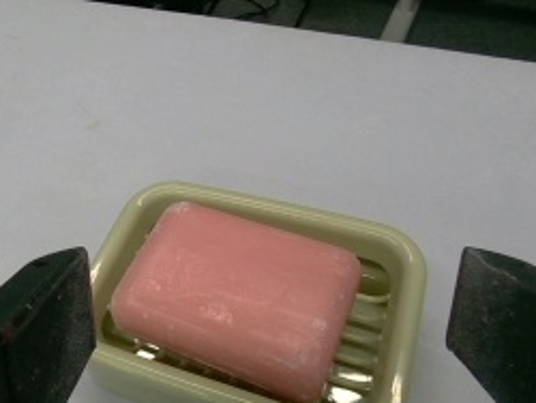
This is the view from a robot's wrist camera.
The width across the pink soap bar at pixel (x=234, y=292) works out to 52 mm.
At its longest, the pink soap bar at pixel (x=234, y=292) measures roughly 75 mm.
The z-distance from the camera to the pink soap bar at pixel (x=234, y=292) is 154 mm.
